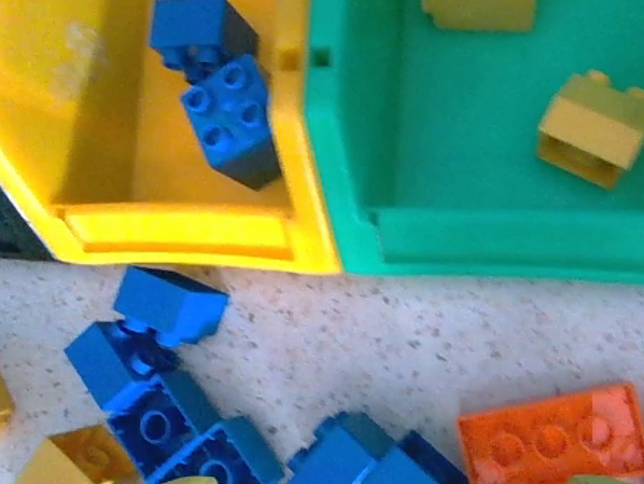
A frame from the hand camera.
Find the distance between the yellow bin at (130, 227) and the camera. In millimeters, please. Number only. 227
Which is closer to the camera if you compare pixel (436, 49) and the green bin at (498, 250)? green bin at (498, 250)
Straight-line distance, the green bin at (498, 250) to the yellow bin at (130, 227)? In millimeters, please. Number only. 136
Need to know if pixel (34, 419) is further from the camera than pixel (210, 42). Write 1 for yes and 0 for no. 1
